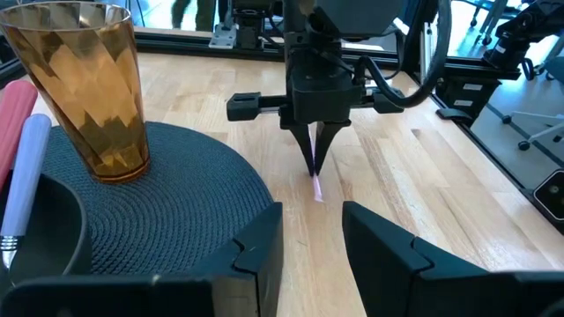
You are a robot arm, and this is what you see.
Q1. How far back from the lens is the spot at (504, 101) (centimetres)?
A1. Roughly 262.5 cm.

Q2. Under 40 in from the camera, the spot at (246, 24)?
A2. yes

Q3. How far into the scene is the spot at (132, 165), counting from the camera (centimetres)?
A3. I'd estimate 30.1 cm.

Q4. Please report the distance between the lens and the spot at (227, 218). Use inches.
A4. 11.0 in, roughly.

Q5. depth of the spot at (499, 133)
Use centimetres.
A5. I'd estimate 220.5 cm.

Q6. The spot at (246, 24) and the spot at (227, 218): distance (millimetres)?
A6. Roughly 472 mm in a straight line.

